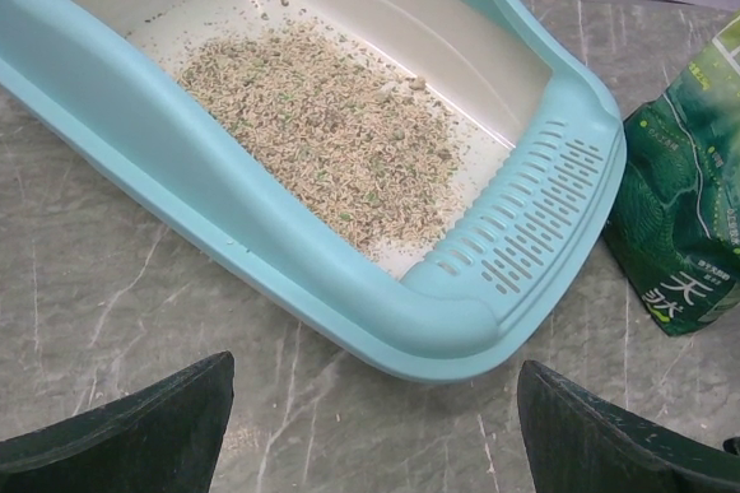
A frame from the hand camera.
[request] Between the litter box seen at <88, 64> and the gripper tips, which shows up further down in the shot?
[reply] The gripper tips
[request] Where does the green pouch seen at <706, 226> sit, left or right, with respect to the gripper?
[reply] Right
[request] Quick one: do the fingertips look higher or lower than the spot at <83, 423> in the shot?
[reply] Higher
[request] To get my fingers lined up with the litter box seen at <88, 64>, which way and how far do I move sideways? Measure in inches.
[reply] 6.4 in to the left
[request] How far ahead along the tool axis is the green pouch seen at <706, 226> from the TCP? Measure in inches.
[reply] 8.2 in
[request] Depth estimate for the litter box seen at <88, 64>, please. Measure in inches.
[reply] 10.5 in
